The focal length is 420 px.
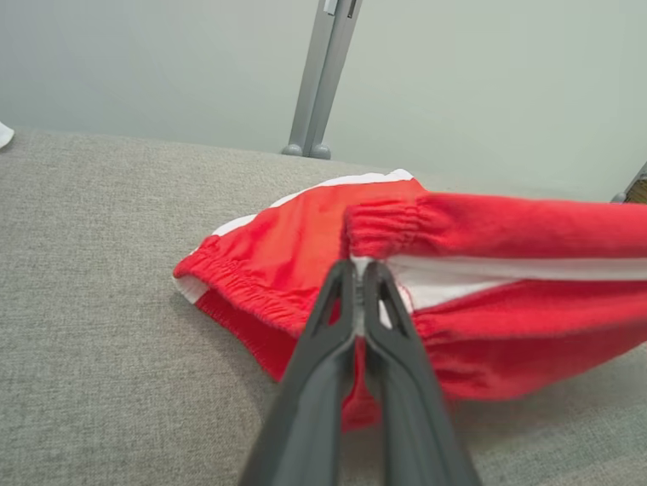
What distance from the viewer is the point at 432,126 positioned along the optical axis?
0.941 m

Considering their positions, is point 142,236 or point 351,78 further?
point 351,78

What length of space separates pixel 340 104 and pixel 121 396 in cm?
77.2

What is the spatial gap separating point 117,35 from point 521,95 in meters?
0.820

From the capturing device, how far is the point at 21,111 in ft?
2.325

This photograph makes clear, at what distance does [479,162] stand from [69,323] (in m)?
1.006

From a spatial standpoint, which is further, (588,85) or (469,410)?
(588,85)

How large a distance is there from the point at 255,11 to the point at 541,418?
729 millimetres

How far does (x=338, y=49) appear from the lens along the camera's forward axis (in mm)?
788

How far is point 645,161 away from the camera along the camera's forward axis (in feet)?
3.907

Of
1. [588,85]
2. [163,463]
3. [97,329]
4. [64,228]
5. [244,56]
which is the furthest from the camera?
[588,85]

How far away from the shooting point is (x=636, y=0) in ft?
2.930

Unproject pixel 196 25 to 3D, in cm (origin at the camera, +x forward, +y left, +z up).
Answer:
(70.6, 20.3, 34.8)

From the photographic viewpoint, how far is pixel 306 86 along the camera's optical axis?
0.807m

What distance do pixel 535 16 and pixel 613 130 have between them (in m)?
0.440

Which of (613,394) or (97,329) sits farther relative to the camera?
(613,394)

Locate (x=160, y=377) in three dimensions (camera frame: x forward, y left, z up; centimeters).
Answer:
(18.9, 7.5, -6.2)

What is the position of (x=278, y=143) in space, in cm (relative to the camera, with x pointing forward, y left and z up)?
(85.6, 8.7, 19.5)

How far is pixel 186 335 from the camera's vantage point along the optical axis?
212 millimetres

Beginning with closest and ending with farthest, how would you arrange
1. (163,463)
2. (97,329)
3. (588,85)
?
1. (163,463)
2. (97,329)
3. (588,85)

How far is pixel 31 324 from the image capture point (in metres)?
0.195

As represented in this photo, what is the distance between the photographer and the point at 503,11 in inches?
32.99

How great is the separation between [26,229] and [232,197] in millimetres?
139
